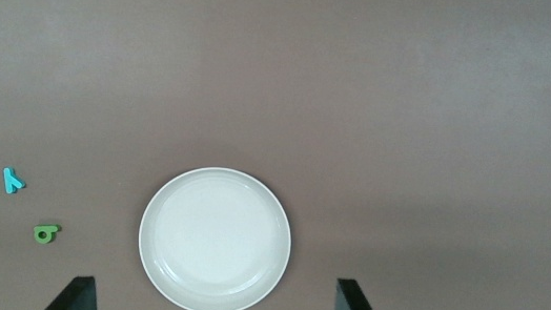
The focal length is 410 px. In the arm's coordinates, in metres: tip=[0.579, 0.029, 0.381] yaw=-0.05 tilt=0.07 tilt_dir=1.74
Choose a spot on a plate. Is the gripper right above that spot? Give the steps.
Plate: pixel (215, 233)
Going straight down, the gripper lands at: (240, 171)
Gap right in the image ~ -0.035 m
Gap up in the image ~ -0.086 m
Image right, in the arm's axes = (cos(yaw), sin(yaw)) = (cos(-0.05), sin(-0.05)) = (0.999, -0.050)
Image up, in the arm's axes = (-sin(yaw), cos(yaw)) = (0.050, 0.999)
Move = gap right * image right + gap up * image up = -0.035 * (0.999, -0.050) + (-0.086) * (0.050, 0.999) = (-0.039, -0.084) m
New position = tip + move = (0.579, 0.029) + (-0.039, -0.084) = (0.540, -0.055) m
Length of the move = sqrt((-0.039)**2 + (-0.084)**2) = 0.093 m
Lined up (within 0.02 m)? 0.093 >= 0.02, so no
